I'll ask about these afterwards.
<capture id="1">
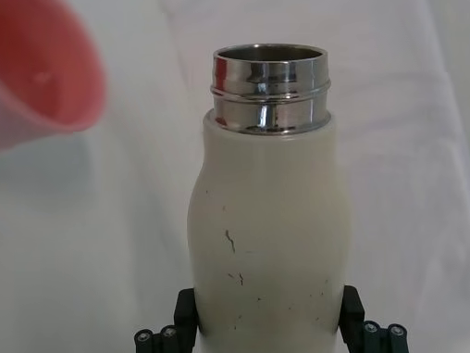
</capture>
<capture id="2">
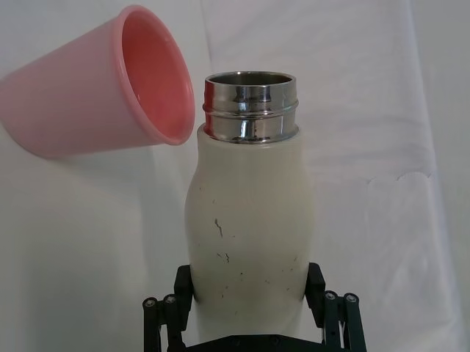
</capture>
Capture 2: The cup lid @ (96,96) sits 121 mm from the camera.
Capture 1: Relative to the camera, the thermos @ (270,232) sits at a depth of 118 mm.
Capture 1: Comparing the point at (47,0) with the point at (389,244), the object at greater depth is the point at (389,244).
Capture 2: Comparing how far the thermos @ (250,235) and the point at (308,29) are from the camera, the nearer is the thermos @ (250,235).
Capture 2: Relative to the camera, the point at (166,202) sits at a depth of 286 mm.
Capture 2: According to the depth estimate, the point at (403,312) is 412 mm from the camera.
